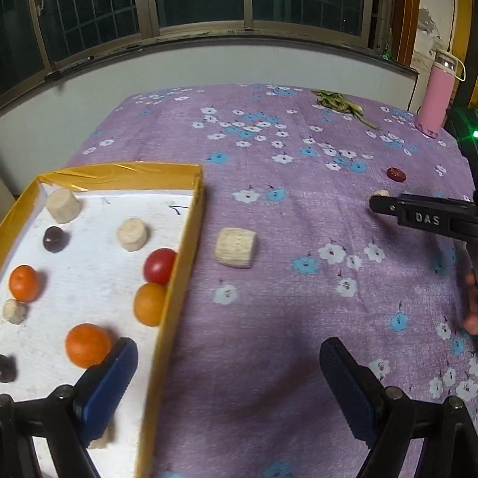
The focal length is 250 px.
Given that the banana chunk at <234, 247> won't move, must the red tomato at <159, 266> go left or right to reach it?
right
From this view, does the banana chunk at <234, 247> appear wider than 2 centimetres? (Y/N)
Y.
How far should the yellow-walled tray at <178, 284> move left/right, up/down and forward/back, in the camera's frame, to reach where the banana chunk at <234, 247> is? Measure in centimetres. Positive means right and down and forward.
(3.9, -2.7, 2.1)
